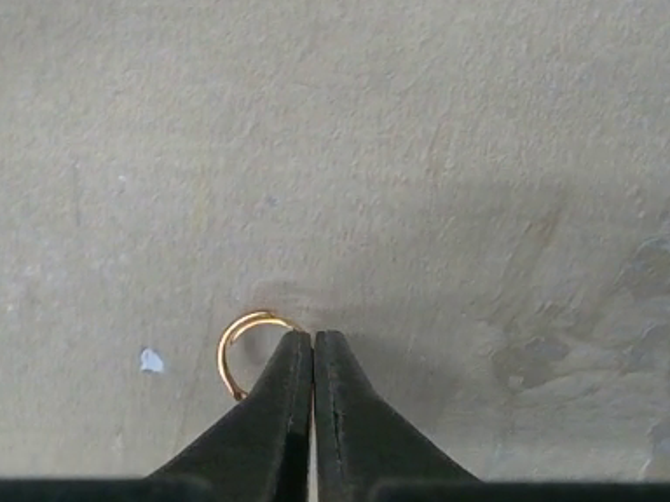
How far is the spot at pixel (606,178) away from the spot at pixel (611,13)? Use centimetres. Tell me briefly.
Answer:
Roughly 3.1 cm.
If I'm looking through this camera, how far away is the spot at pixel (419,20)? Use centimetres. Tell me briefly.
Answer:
I'd say 14.1 cm.
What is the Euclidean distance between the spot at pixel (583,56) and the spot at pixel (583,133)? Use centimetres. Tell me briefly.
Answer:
My estimate is 1.4 cm.
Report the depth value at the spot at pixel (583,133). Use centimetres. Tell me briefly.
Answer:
The camera is 14.6 cm from the spot at pixel (583,133).
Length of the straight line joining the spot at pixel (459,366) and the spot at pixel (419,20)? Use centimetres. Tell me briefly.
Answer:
About 7.1 cm apart.
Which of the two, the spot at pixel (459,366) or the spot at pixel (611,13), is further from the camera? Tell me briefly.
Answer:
Probably the spot at pixel (459,366).
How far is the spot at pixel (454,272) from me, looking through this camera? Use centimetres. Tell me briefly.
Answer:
It's roughly 15.5 cm from the lens.
